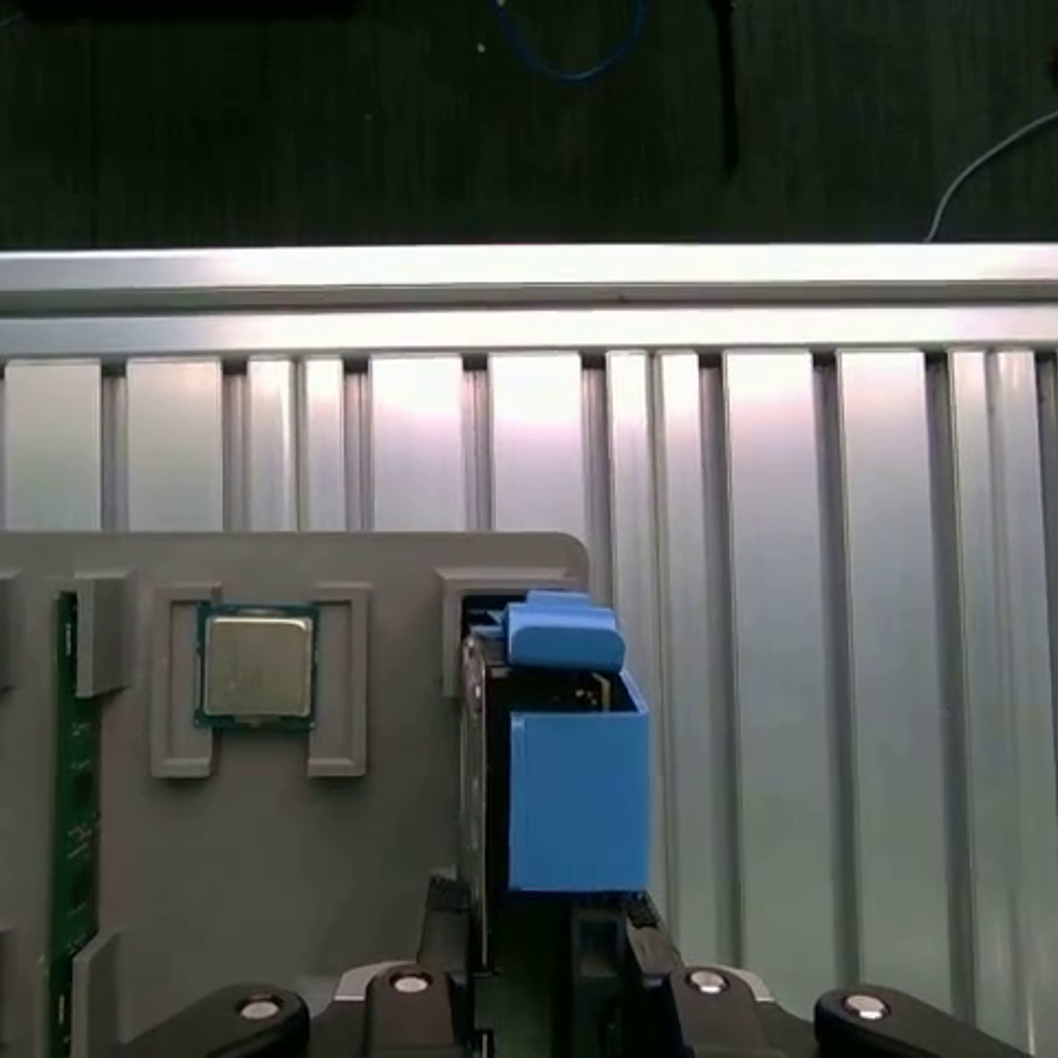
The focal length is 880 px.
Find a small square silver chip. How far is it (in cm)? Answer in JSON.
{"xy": [258, 655], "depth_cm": 26.3}
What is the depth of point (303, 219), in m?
1.108
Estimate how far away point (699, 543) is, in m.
0.293
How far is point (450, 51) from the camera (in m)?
1.132
